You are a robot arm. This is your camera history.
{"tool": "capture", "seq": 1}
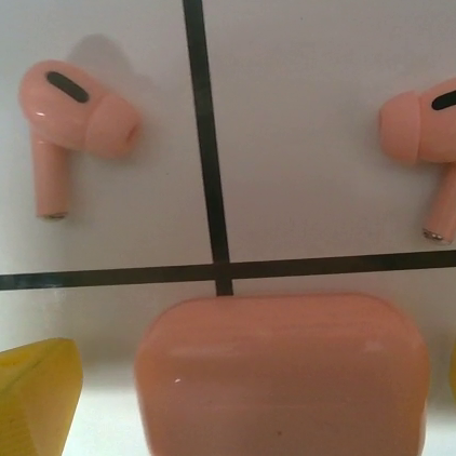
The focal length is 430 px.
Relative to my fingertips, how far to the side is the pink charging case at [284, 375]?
Right 0.3 centimeters
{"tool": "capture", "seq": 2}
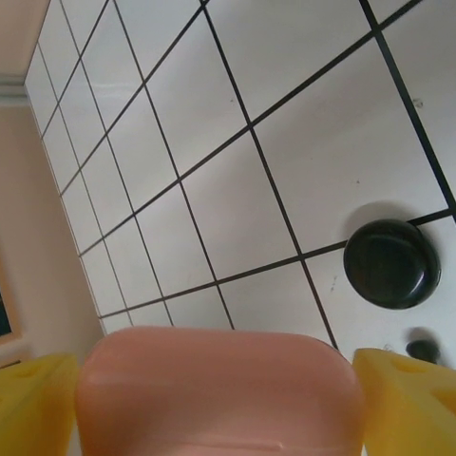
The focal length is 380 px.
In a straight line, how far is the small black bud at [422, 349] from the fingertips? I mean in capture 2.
Roughly 16.4 centimeters
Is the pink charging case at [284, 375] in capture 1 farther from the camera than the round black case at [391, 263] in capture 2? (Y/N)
N
